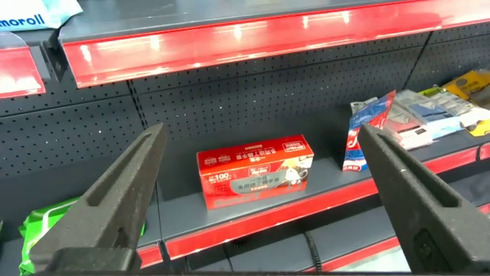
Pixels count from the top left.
[request] Would taping a card over the right half of the image leave the green wipes pack mostly uncovered?
[reply] yes
[request] If the green wipes pack must leave the photo by the nearest side, which way does it travel, left or right?
[reply] left
